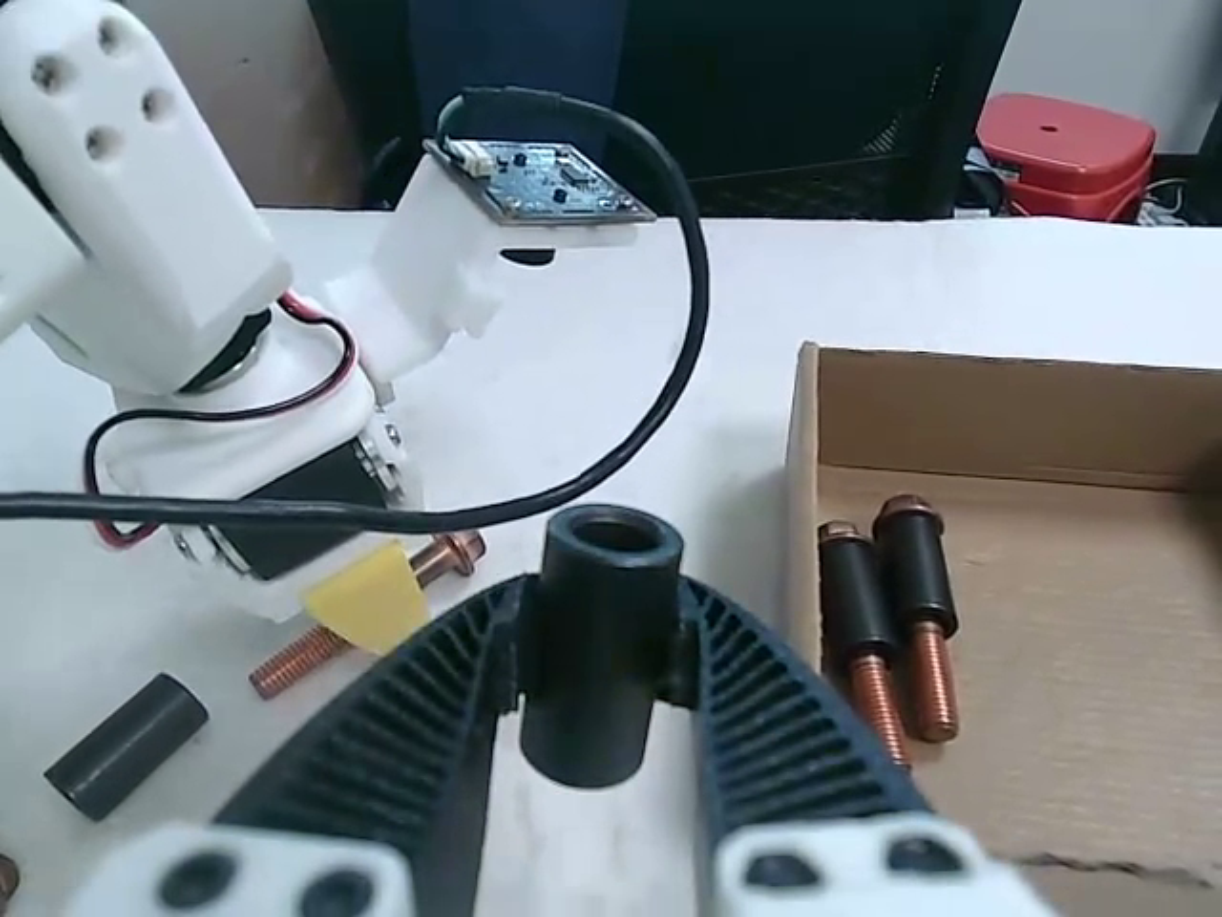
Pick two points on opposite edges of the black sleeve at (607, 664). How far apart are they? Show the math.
True size ≈ 4.4 cm
Opposite edges: (607, 505), (607, 788)
Size in pixels = 788 - 505 = 283 px
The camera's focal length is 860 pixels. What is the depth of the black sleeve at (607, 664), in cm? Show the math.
Distance = focal length * true size / size in pixels = 860 * 4.4 / 283 = 13.4 cm
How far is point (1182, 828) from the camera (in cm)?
22.3
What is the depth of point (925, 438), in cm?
30.5
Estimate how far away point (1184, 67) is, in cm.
196.0
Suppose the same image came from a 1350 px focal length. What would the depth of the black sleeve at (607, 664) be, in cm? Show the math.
Distance = focal length * true size / size in pixels = 1350 * 4.4 / 283 = 21.0 cm
